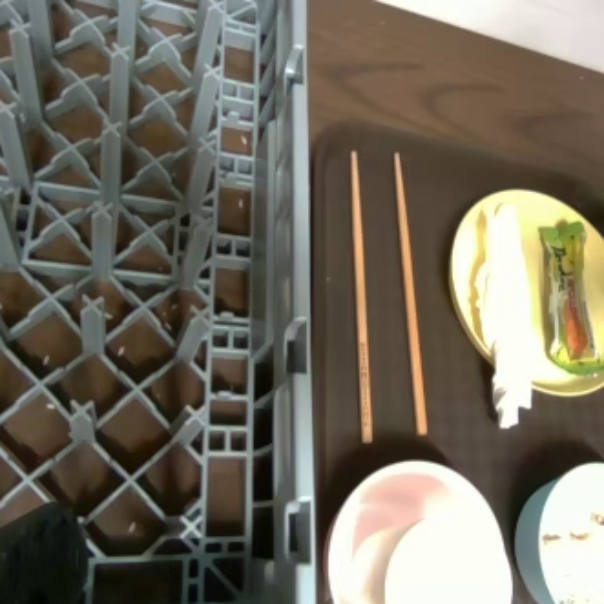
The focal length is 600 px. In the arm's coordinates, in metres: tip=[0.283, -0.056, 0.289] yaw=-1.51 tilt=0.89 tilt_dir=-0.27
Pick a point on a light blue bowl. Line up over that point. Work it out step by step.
Light blue bowl: at (599, 486)
Spot straight below the gripper: (160, 549)
Error right in the image ≈ 0.320 m
Error up in the image ≈ 0.049 m
Image right, in the arm's axes = (cos(yaw), sin(yaw)) = (cos(-1.51), sin(-1.51)) = (0.061, -0.998)
Image up, in the arm's axes = (-sin(yaw), cos(yaw)) = (0.998, 0.061)
Move = error right × image right + error up × image up = 0.320 × (0.061, -0.998) + 0.049 × (0.998, 0.061) = (0.068, -0.316) m
Target = tip + move = (0.283, -0.056) + (0.068, -0.316) = (0.351, -0.372) m
Length of the move = √(0.068² + (-0.316)²) = 0.323 m
Lined up to begin with (within 0.02 m)? 0.323 ≥ 0.02, so no
